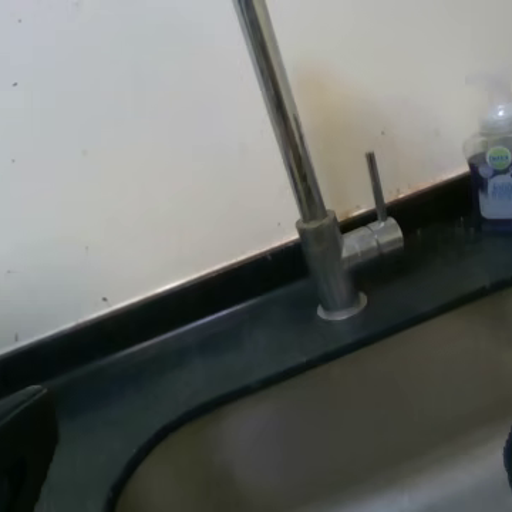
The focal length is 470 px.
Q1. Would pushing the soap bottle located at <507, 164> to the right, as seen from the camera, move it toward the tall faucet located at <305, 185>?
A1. no

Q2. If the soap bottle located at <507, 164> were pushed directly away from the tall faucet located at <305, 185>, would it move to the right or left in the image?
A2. right

